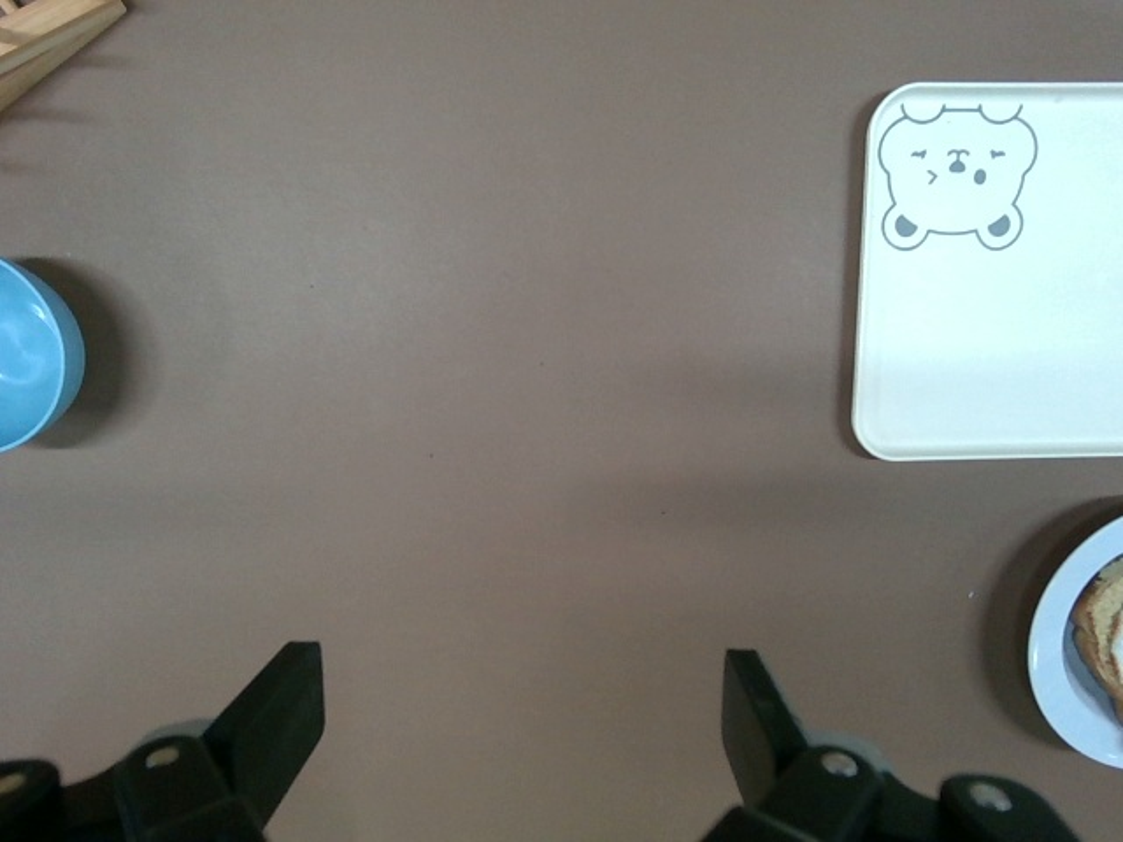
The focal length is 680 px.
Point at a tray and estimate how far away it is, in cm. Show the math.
Location: (988, 358)
Endpoints: (987, 85), (987, 456)
Span in the image = 456 - 85 = 371 px
Real span ~ 26.8 cm
Depth = focal length * real span / span in the image = 680 * 26.8 / 371 = 49.1 cm
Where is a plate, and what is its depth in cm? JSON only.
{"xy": [1074, 702], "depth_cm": 52.2}
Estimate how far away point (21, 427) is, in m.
0.463
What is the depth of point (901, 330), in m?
0.500
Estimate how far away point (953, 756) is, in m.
0.558
